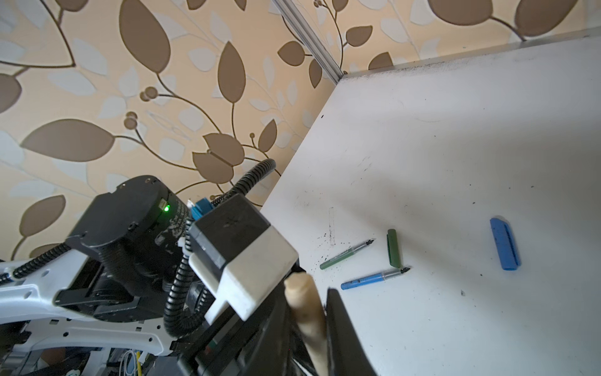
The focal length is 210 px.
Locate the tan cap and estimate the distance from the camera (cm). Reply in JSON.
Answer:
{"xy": [305, 305], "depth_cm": 8.2}

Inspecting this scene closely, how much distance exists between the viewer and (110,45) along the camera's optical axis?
19.17 inches

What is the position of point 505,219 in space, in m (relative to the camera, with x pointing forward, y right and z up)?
(0.268, 0.251, -0.044)

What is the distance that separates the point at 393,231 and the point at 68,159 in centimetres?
73.9

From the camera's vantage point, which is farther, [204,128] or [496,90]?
[204,128]

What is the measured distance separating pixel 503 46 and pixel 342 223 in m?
0.435

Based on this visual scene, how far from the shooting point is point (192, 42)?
0.562 m

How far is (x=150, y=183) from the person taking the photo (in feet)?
0.543

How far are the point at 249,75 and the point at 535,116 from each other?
0.657m

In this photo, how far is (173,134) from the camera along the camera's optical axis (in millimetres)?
593

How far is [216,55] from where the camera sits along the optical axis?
1.957 ft

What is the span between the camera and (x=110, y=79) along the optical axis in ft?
1.643

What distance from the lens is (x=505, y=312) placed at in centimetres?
23.1

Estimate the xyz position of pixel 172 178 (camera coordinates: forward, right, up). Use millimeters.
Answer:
(619, -401, 11)

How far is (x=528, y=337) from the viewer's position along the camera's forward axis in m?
0.213

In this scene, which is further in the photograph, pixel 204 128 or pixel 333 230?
pixel 204 128

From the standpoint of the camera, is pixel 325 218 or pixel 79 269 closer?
pixel 79 269
